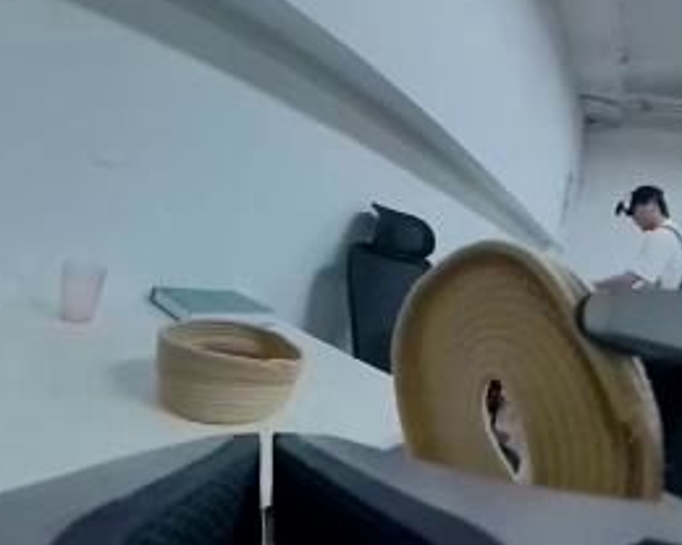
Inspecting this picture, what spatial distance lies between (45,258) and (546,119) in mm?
3453

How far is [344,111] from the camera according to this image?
49.05 inches

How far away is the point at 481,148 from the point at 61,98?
1782mm

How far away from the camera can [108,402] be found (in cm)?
41.9

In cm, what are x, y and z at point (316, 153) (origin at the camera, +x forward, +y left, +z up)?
(118.6, 7.0, 36.9)

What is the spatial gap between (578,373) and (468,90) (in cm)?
170.6

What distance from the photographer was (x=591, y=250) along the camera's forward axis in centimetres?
464.2

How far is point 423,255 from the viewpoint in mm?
1551

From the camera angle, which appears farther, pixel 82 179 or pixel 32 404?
pixel 82 179

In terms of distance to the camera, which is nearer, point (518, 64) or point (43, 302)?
point (43, 302)

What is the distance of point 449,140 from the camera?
1616 mm

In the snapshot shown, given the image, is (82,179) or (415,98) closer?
(82,179)

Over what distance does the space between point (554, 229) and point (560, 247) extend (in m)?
0.741

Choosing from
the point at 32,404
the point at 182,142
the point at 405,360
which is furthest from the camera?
the point at 182,142

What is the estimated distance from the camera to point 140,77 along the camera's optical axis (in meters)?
0.695

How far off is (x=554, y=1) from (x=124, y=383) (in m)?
3.971

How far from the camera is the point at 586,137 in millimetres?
4767

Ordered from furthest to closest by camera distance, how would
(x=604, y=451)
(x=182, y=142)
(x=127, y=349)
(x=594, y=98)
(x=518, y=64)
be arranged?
(x=594, y=98)
(x=518, y=64)
(x=182, y=142)
(x=127, y=349)
(x=604, y=451)

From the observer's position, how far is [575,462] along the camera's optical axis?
0.638 ft

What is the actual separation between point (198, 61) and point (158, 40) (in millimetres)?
109

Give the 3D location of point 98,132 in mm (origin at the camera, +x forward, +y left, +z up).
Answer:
(660, 479, 280)

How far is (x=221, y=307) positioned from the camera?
0.874 meters

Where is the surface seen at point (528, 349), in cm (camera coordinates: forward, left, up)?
(22.4, -10.8, -4.5)
